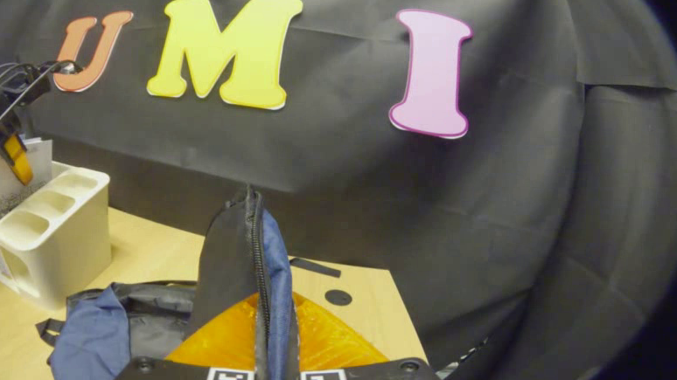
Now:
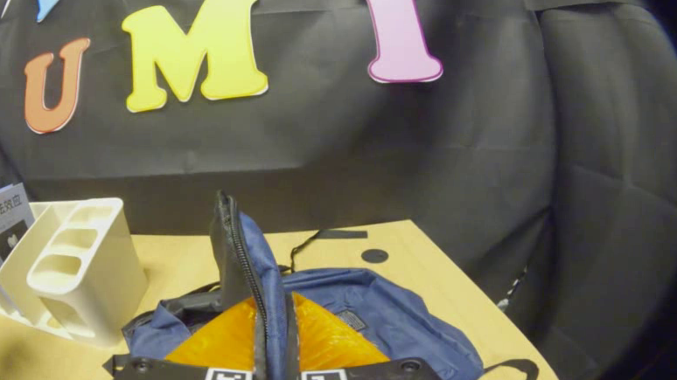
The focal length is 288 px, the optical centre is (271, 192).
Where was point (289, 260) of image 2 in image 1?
hidden
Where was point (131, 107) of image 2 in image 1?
[151, 89]
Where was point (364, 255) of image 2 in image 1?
[328, 294]
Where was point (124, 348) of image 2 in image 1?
[63, 315]
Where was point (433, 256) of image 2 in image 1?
[391, 313]
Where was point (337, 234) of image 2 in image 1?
[310, 266]
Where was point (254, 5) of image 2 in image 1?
[295, 18]
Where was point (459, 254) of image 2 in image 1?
[421, 316]
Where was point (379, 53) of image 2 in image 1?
[406, 97]
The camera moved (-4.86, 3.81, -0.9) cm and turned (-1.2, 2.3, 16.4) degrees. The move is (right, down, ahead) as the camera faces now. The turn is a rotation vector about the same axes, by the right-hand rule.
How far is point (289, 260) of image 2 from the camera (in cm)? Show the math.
Same point in image 1: hidden, so can't triangulate
Depth ~ 57.6 cm
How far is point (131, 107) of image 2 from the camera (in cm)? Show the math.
Same point in image 1: (151, 89)
Lens distortion: too large to triangulate
Depth ~ 61.8 cm
